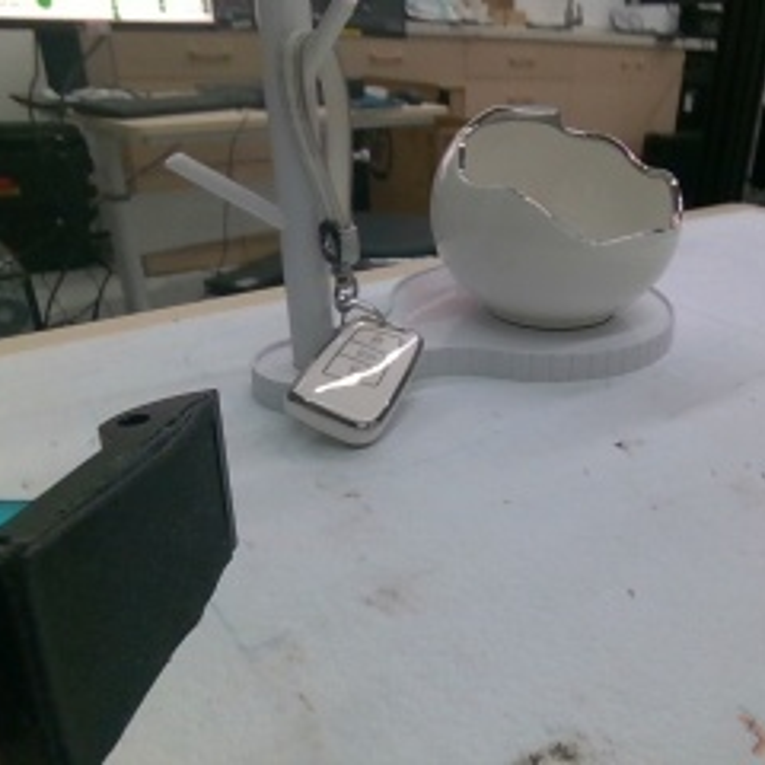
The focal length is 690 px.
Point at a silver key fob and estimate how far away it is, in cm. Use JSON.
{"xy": [342, 396], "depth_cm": 28.2}
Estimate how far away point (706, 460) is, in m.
0.283
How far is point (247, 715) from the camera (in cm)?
16.4
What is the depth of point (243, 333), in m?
0.391
